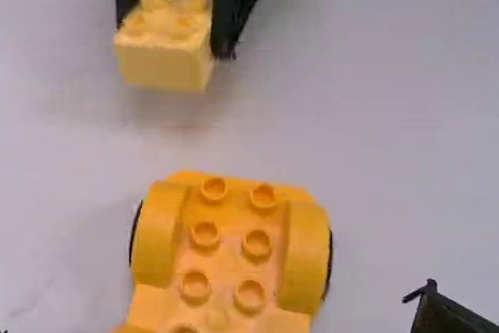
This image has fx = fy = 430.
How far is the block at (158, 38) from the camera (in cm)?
15.7
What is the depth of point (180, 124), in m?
0.187
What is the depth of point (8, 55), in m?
0.213
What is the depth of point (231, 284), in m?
0.123
